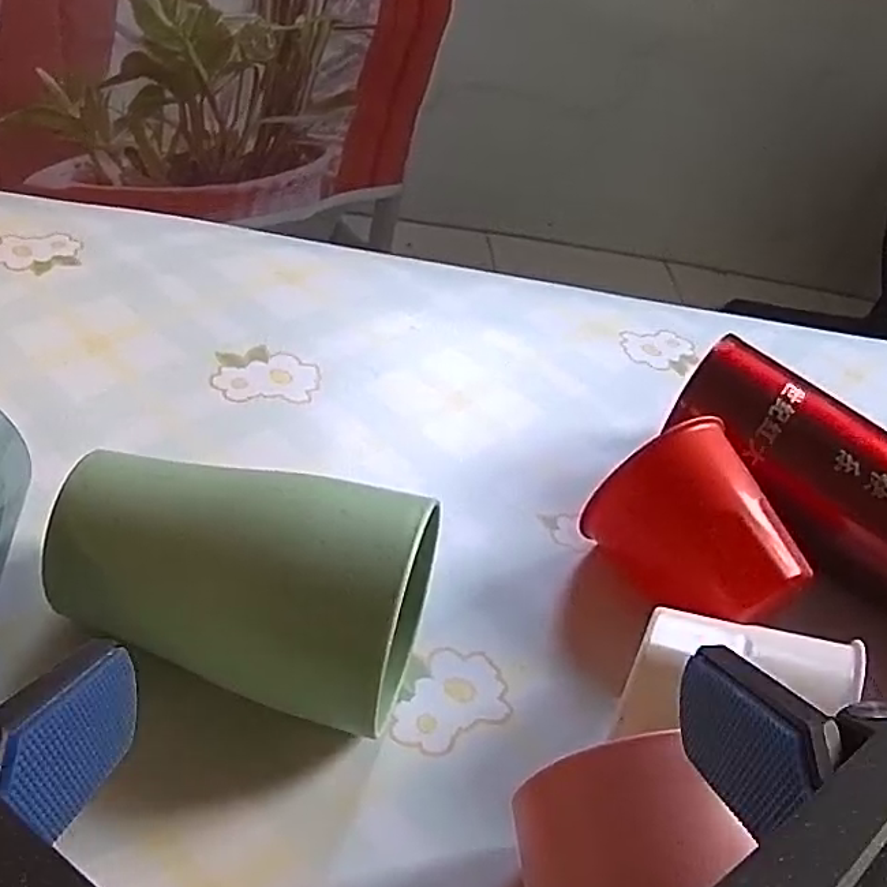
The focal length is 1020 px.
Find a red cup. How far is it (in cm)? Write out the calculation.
Pixel: (684, 519)
Opposite edges: (629, 580), (761, 492)
Size in the image = sqrt((761 - 629)**2 + (580 - 492)**2) = 159 px
Real size ~ 5.5 cm
Depth = focal length * real size / size in the image = 1020 * 5.5 / 159 = 35.3 cm
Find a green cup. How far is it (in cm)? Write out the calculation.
Pixel: (283, 587)
Opposite edges: (206, 678), (259, 471)
Size in the image = sqrt((259 - 206)**2 + (678 - 471)**2) = 214 px
Real size ~ 6.0 cm
Depth = focal length * real size / size in the image = 1020 * 6.0 / 214 = 28.6 cm
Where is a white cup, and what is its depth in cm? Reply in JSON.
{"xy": [805, 654], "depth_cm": 28.0}
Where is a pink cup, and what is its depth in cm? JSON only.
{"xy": [624, 833], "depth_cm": 22.2}
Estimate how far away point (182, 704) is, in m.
0.292
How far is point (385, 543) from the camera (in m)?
0.263
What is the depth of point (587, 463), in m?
0.418
